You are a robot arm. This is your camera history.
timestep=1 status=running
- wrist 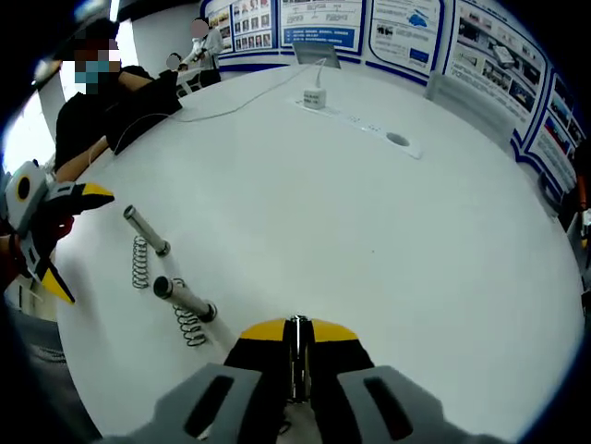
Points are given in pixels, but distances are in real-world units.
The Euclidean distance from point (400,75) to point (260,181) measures 200.2 cm.
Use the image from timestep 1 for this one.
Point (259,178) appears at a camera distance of 20.3 cm.
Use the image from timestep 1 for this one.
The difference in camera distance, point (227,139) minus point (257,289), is 12.1 cm.
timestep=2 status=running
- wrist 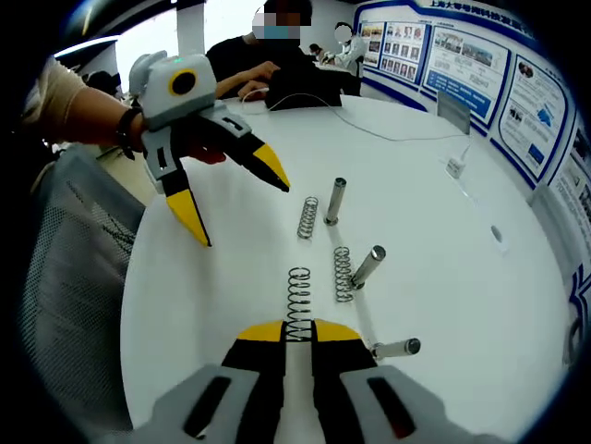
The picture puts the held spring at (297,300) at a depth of 16.6 cm.
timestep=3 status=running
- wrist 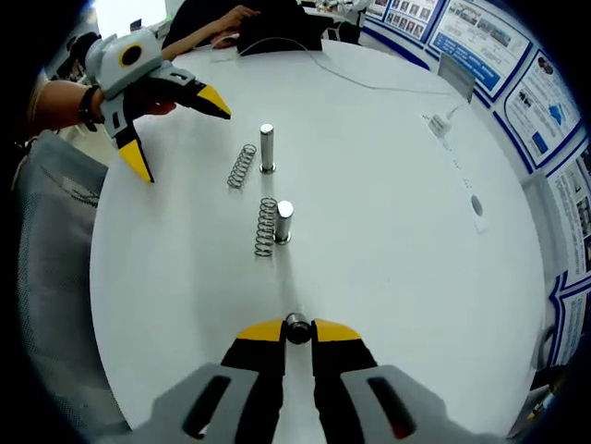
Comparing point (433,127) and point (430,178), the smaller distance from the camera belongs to point (430,178).
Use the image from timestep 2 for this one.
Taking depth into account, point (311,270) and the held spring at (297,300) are 3.3 cm apart.
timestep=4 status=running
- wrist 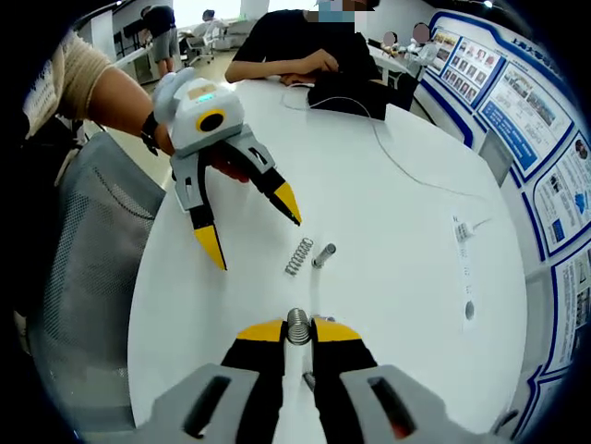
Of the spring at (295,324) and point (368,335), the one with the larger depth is point (368,335).
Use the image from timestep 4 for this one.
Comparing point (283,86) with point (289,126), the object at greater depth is point (283,86).
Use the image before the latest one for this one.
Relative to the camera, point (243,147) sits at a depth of 20.0 cm.
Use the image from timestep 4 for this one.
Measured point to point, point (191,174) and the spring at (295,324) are 16.9 cm apart.
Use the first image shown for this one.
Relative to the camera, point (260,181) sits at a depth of 20.0 cm.
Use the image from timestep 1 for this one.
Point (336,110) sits 32.3 cm from the camera.
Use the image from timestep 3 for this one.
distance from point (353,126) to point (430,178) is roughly 13.9 cm
